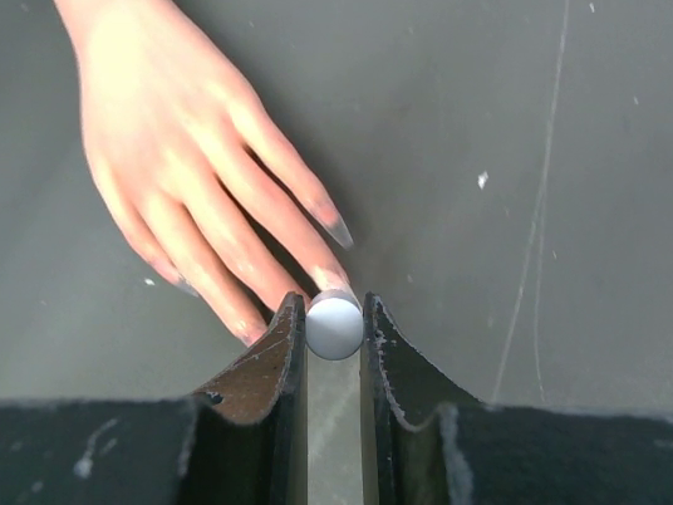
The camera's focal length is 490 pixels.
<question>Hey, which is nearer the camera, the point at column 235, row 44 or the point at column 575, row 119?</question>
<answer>the point at column 575, row 119</answer>
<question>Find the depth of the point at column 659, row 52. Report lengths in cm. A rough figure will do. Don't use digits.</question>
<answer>twenty centimetres</answer>
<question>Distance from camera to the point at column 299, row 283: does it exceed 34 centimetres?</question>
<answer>no</answer>
